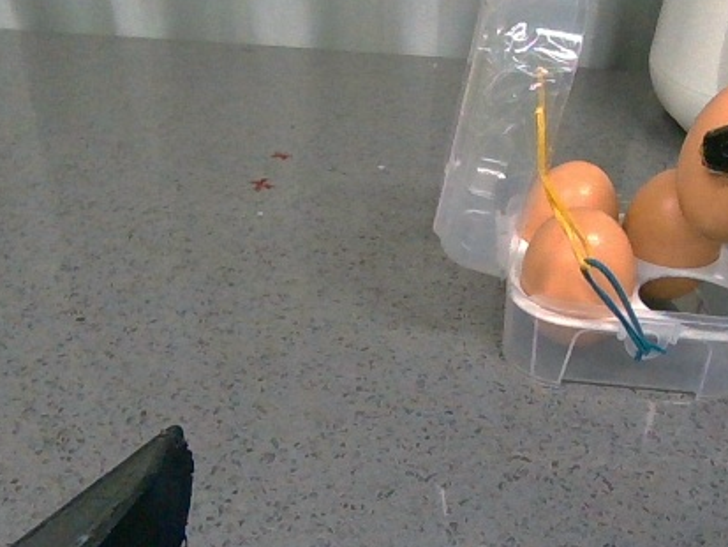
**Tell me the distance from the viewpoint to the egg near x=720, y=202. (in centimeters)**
23.6 cm

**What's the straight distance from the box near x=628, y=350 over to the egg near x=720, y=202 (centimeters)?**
6.0 cm

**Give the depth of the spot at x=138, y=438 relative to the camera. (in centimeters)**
23.8 cm

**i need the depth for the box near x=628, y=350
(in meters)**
0.240 m

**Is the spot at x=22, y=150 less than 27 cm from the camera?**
no

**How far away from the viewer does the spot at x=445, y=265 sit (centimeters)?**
34.2 cm

